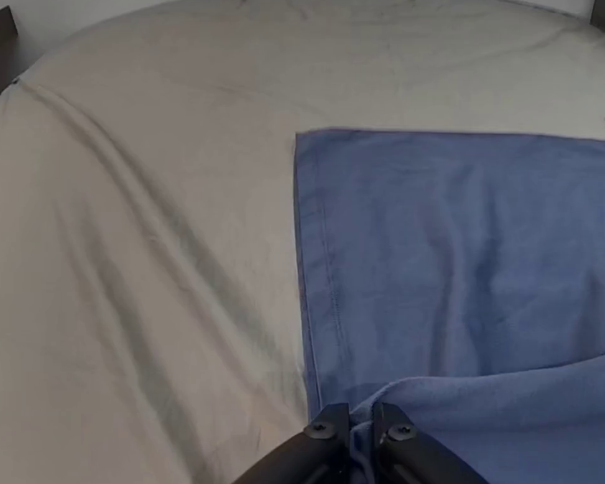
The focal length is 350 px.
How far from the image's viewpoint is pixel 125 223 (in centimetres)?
29.3

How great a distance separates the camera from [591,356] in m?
0.171

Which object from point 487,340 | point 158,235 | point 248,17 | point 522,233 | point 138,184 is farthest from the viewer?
point 248,17

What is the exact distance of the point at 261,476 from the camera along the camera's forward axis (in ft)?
0.225

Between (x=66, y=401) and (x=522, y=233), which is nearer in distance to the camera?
(x=66, y=401)

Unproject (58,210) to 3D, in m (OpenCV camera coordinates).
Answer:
(-0.258, -0.034, 0.319)

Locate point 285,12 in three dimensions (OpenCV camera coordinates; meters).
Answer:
(-0.057, -0.517, 0.698)

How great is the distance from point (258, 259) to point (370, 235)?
8.3cm

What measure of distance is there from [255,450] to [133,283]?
0.152 metres

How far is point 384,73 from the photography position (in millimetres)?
441

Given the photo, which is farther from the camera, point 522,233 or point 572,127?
point 572,127

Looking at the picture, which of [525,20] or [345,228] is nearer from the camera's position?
[345,228]

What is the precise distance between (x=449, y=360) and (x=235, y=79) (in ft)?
1.446

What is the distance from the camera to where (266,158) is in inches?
13.01

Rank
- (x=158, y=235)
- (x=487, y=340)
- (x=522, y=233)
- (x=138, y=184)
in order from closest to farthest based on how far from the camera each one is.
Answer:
(x=487, y=340), (x=522, y=233), (x=158, y=235), (x=138, y=184)

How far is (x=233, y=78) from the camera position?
1.516 feet

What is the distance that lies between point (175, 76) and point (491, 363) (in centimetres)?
55.0

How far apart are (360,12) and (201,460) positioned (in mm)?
823

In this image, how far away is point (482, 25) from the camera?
623 millimetres

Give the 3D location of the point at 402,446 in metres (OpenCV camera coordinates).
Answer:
(0.024, 0.051, 0.077)

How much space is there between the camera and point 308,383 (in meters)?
0.191

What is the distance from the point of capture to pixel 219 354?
20.8 cm

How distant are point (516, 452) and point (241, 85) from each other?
481mm
